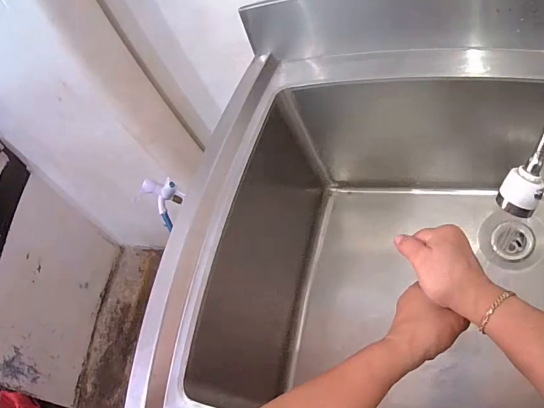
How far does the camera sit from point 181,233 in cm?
55.6

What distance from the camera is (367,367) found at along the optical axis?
12.95 inches

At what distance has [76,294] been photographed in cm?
174.1

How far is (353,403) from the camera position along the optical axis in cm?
30.8

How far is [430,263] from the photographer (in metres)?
0.357

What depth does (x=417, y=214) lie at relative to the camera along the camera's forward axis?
30.68 inches

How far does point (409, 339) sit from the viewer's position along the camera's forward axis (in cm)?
34.4

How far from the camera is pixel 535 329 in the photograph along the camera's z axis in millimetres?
270
